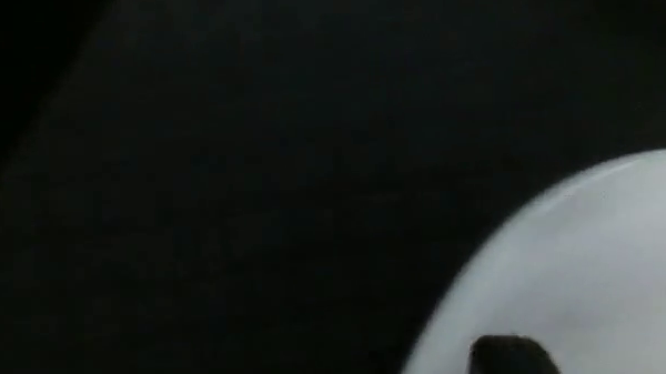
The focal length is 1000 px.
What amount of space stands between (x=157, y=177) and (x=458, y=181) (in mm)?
54

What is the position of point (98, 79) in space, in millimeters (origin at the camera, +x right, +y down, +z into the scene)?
(-41, -19, 173)

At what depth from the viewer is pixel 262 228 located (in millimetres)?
179

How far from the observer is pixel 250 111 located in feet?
0.58

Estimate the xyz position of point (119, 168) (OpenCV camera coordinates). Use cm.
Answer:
(-3.8, -0.3, 17.5)

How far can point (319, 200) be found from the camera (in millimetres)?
179

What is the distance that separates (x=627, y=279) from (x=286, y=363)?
6.0cm

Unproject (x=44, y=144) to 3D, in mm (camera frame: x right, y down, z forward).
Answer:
(-50, -7, 173)

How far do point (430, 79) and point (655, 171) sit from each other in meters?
0.04

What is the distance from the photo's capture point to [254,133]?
0.18m

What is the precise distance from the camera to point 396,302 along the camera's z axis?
7.17 inches

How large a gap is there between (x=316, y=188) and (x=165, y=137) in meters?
0.03

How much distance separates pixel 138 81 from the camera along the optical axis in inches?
6.83

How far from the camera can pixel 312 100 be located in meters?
0.18

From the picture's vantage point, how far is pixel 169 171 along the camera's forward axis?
0.18 meters

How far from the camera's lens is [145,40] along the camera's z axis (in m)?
0.17

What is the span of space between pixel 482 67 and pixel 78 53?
7.1 cm
